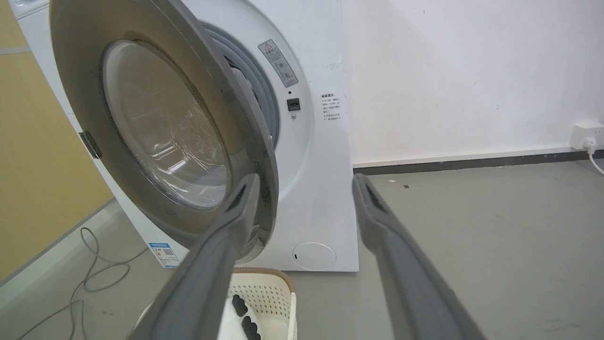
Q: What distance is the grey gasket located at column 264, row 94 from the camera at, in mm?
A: 416
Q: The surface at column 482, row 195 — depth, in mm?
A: 798
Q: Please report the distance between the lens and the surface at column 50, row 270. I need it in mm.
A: 835
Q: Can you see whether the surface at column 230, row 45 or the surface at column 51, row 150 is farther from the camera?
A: surface at column 51, row 150
